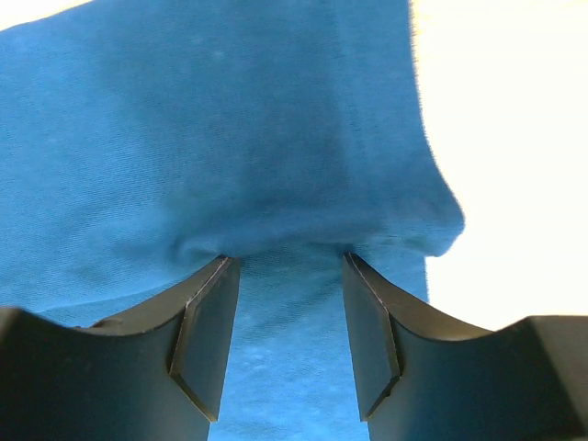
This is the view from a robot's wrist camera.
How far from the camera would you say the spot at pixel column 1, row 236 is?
about 15.0 centimeters

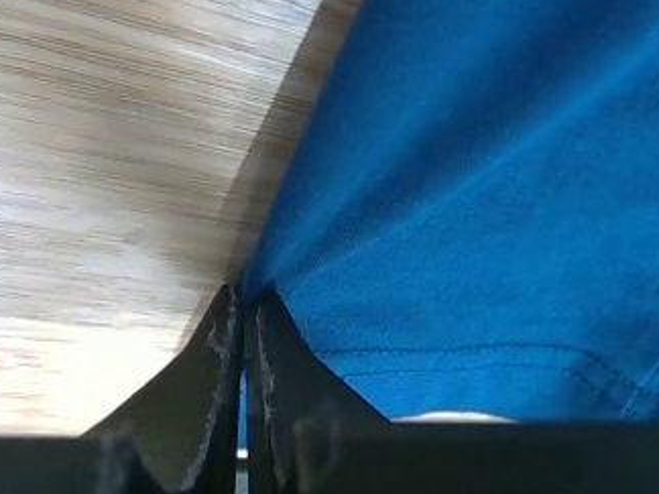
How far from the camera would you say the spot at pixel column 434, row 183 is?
about 13.8 centimeters

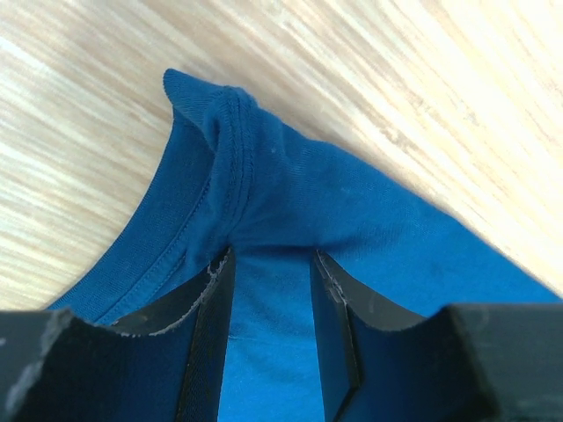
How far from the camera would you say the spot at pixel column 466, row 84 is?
about 14.9 centimeters

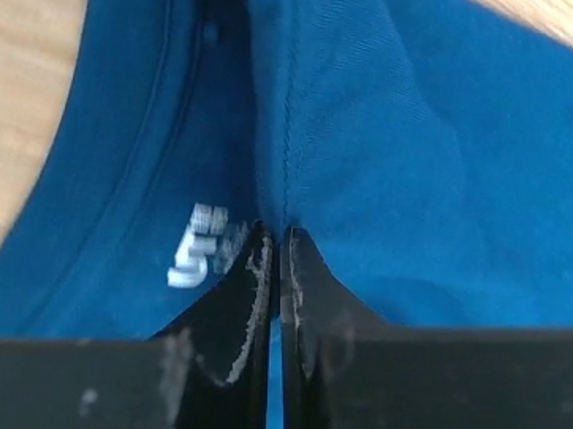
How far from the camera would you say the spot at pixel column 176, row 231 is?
about 16.5 centimeters

